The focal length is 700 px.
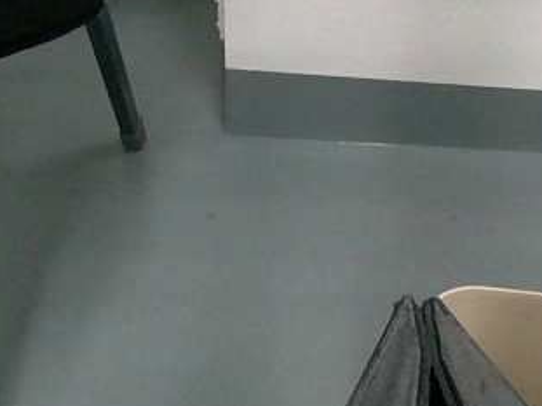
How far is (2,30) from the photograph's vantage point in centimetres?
45.4

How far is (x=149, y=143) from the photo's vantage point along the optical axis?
1229 mm

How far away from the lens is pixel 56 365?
32.60 inches

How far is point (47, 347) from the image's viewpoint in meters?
0.847

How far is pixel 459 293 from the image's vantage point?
1.875 feet
